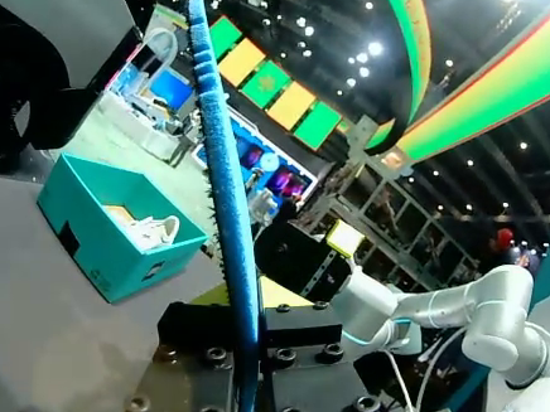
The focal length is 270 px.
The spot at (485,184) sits 4.93 metres from the camera.
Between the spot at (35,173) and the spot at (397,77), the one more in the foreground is the spot at (35,173).
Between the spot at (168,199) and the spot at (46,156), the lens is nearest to the spot at (168,199).
